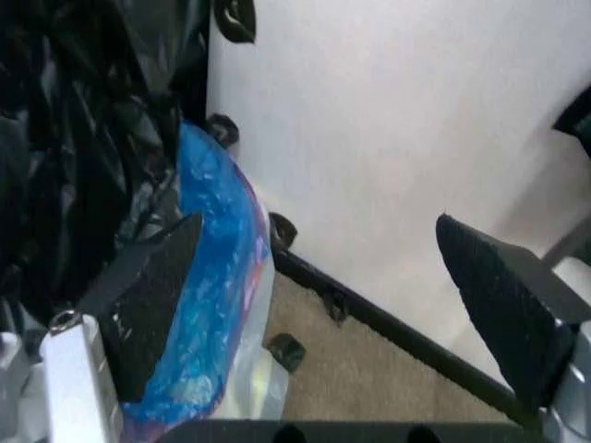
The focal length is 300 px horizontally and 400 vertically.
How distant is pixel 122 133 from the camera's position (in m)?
0.31

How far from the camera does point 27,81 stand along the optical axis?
24.3 centimetres

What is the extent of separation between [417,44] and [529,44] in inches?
4.24

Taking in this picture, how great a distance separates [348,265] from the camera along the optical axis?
553 millimetres

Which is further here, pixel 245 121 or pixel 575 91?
pixel 245 121

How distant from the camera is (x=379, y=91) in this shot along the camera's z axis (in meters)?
0.38

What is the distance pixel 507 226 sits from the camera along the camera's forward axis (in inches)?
16.08

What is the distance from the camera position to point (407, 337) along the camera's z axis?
22.80 inches

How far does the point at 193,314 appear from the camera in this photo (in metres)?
0.40

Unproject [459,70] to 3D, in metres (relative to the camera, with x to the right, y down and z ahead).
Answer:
(0.189, -0.131, 0.338)

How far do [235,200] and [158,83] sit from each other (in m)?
0.15

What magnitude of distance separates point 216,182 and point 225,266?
0.282 ft

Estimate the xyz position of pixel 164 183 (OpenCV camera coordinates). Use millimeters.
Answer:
(-125, -29, 289)

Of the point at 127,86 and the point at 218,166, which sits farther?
the point at 218,166

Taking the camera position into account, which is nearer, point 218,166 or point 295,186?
point 218,166

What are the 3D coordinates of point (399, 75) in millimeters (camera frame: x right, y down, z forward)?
(130, -136, 364)

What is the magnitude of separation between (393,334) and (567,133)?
14.53 inches

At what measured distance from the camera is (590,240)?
0.37 metres

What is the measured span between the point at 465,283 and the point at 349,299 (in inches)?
19.43

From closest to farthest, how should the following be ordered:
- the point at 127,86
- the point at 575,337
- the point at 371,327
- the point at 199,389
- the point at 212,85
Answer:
the point at 575,337 → the point at 127,86 → the point at 199,389 → the point at 212,85 → the point at 371,327

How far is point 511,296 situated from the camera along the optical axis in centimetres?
8.4

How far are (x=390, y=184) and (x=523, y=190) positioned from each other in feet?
0.54

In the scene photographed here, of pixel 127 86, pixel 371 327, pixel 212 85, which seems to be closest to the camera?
pixel 127 86
